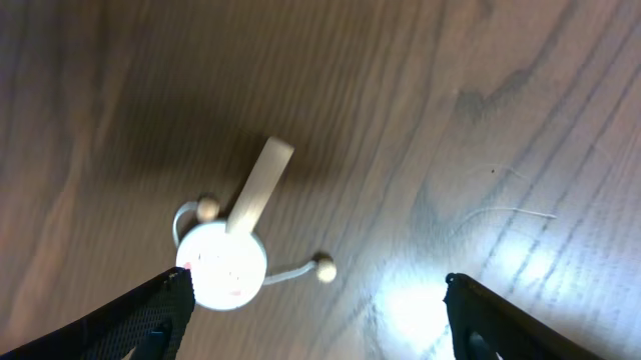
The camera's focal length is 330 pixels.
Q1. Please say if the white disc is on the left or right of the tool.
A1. left

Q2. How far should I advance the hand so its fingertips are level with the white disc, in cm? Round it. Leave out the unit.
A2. 8

